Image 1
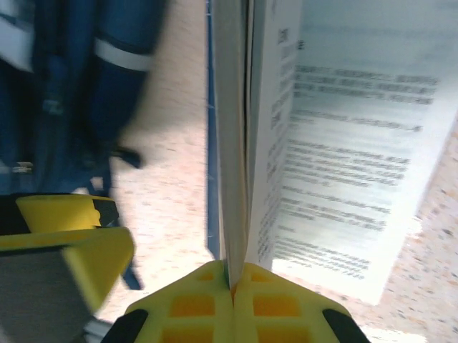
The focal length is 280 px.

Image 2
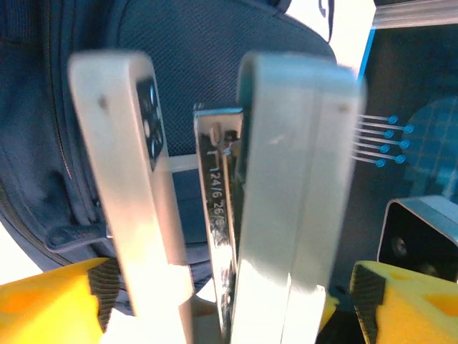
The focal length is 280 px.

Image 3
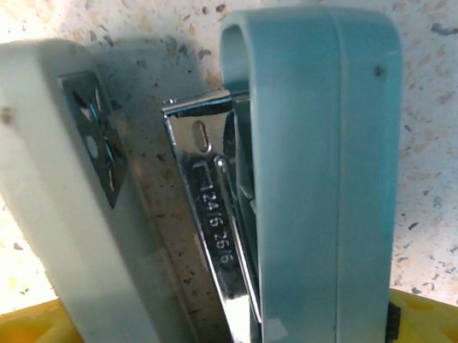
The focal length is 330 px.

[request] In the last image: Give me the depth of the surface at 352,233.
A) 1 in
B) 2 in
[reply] B
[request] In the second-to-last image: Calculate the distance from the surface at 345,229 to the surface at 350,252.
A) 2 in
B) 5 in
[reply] A
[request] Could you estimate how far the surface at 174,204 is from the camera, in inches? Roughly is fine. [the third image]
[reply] 4 in
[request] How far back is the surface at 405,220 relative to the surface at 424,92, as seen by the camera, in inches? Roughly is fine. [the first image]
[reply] 1 in
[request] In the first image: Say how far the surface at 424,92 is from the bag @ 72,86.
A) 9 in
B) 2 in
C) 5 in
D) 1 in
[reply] A
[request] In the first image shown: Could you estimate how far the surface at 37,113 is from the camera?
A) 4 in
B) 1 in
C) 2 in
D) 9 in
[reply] D
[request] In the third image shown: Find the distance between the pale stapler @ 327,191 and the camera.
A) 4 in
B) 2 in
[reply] B
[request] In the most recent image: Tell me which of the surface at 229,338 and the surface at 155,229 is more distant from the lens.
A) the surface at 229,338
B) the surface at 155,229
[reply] A
